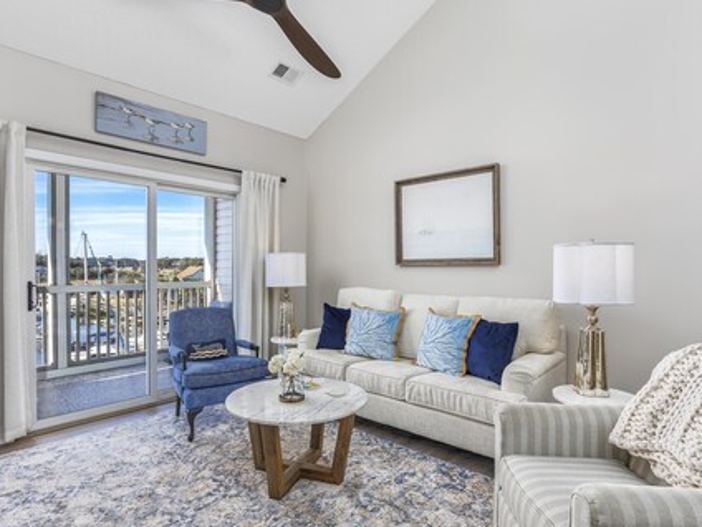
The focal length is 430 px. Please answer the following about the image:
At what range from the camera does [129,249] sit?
387cm

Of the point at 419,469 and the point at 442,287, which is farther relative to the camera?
the point at 442,287

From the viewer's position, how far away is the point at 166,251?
4.07 meters

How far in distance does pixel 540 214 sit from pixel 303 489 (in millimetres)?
2545

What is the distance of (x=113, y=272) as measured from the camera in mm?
3807

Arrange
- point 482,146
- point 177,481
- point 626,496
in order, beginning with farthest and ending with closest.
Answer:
1. point 482,146
2. point 177,481
3. point 626,496

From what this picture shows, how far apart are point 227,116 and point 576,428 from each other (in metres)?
3.96

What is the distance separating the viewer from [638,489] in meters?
1.07

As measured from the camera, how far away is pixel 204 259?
4454mm

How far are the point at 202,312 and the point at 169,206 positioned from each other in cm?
113

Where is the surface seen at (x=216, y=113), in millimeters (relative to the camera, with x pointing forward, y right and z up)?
(4226, -1293, 1433)

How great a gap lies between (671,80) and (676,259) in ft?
3.73

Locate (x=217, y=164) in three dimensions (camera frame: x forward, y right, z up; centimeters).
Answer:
(424, -128, 95)

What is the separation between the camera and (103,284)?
3.77 metres

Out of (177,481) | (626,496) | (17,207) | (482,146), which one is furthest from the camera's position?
(482,146)

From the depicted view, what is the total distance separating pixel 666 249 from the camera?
2791 millimetres

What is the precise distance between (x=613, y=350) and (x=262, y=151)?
145 inches

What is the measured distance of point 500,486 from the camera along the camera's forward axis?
1.73 metres

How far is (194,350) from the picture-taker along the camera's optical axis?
3.44 m

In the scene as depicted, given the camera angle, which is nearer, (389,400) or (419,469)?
(419,469)

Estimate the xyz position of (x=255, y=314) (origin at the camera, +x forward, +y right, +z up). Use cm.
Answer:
(450, -98, -53)

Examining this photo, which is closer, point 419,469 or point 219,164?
point 419,469

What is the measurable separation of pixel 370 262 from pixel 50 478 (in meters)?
3.01
